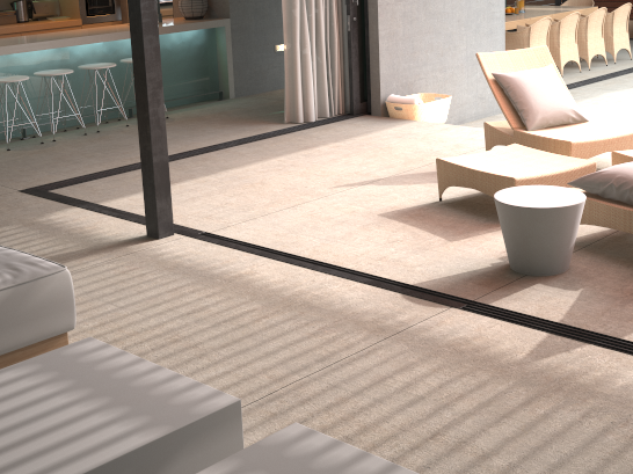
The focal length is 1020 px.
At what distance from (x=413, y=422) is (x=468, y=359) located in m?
0.62

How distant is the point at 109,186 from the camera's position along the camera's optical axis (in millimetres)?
7776

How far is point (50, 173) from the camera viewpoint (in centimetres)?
820

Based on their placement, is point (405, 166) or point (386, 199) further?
point (405, 166)

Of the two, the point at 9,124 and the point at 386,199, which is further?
the point at 9,124

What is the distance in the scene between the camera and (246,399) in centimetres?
412

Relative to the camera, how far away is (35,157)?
8851mm

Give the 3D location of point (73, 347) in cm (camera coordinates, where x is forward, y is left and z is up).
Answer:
(405, 96, -43)

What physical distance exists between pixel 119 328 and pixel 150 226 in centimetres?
151

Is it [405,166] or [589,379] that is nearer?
[589,379]

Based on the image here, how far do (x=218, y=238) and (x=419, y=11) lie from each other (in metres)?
4.89

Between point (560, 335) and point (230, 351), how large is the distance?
1461mm

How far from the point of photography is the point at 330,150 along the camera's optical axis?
869 cm

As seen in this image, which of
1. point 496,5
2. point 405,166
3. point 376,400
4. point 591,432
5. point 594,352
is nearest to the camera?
point 591,432

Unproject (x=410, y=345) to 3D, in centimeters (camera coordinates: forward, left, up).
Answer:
(456, -41, -47)

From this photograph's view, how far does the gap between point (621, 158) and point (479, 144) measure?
2.00 m

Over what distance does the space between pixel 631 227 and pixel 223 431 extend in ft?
9.62

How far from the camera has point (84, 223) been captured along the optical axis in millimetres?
6718

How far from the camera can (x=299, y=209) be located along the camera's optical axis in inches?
272

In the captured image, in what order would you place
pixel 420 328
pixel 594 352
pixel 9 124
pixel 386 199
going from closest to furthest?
pixel 594 352, pixel 420 328, pixel 386 199, pixel 9 124

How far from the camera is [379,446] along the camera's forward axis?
146 inches

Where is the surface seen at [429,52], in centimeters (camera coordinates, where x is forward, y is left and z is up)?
(1049, -117, 190)

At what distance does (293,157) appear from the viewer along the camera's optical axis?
334 inches
